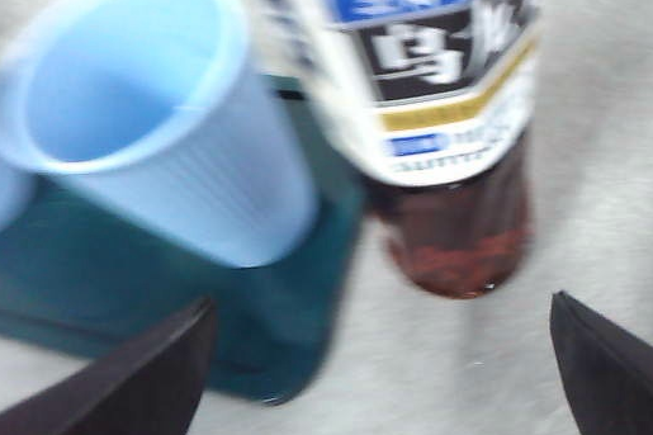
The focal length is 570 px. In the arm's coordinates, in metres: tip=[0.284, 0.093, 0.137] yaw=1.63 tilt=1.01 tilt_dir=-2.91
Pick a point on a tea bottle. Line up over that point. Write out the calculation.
Tea bottle: pixel (435, 77)
Spot straight below the gripper: (465, 430)
Offset right in the image ≈ 0.017 m (as if seen from straight overhead; perspective puts the point's pixel left of the landing spot)
Offset up in the image ≈ 0.040 m
Image right, in the arm's axes = (cos(yaw), sin(yaw)) = (cos(1.63), sin(1.63)) = (-0.059, 0.998)
Image up, in the arm's axes = (-sin(yaw), cos(yaw)) = (-0.998, -0.059)
Move = offset right × image right + offset up × image up = 0.017 × (-0.059, 0.998) + 0.040 × (-0.998, -0.059) = (-0.041, 0.015) m
New position = tip + move = (0.284, 0.093) + (-0.041, 0.015) = (0.243, 0.108) m
Distance to move = √((-0.041)² + 0.015²) = 0.044 m
Lined up already (within 0.02 m)? 0.044 ≥ 0.02, so no
